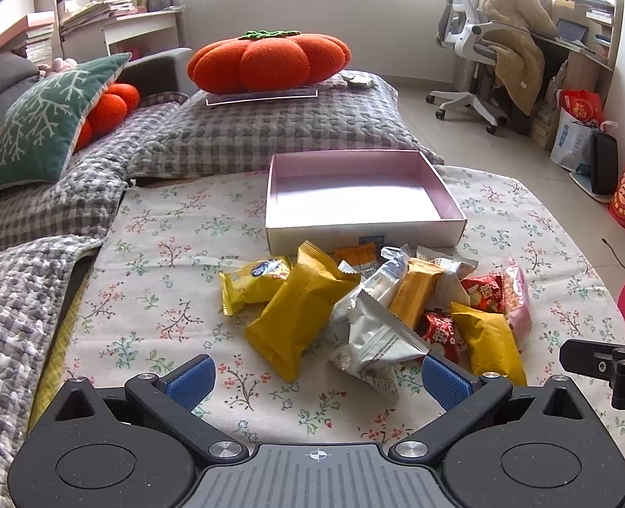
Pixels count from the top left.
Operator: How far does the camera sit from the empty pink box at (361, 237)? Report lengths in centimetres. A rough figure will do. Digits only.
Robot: 38
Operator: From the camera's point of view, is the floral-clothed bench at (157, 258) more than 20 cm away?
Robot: yep
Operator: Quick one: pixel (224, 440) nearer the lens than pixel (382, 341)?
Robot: yep
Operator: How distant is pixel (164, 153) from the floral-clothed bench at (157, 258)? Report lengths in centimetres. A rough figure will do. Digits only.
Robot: 24
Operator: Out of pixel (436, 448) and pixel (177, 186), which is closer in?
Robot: pixel (436, 448)
